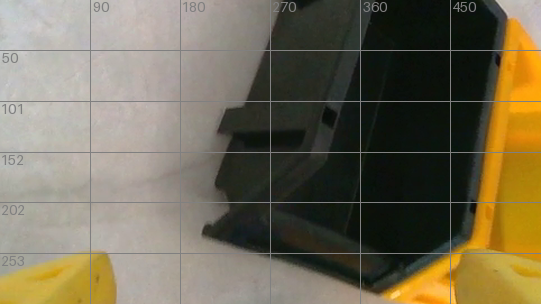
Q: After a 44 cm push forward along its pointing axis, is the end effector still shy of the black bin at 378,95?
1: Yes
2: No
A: 2
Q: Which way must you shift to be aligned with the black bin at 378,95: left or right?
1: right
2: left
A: 1
